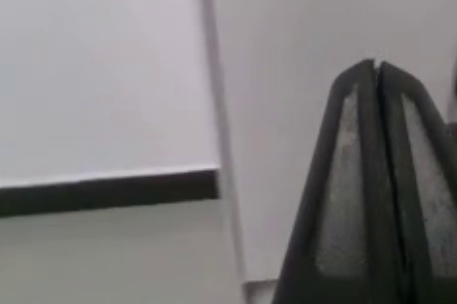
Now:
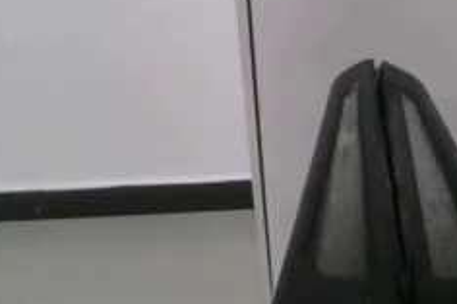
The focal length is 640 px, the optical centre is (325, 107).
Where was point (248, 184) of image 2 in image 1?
[214, 174]
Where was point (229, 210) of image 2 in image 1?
[196, 200]
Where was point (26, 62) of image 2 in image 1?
out of view
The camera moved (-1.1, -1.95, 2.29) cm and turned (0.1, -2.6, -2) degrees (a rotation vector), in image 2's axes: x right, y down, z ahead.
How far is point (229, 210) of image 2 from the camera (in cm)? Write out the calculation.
Same point in image 1: (196, 200)
Lens distortion: small
With the camera's turn undone = (196, 200) rotated by (-0.1, 2.6, 2) degrees = (223, 196)
Parallax in y = 196 - 210 = -14 px
Pixels from centre = 196 - 107 = 89 px
Depth = (focal length × move down - pixels from centre × move ahead) / parallax = (640 × (-1.95) - 89 × 2.29) / (-14) = (-1248 - 203.81) / (-14) = -1451.81 / (-14) = 103.7 cm
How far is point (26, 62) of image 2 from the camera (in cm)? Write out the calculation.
Same point in image 1: out of view, so can't triangulate
Depth ≈ 82.9 cm
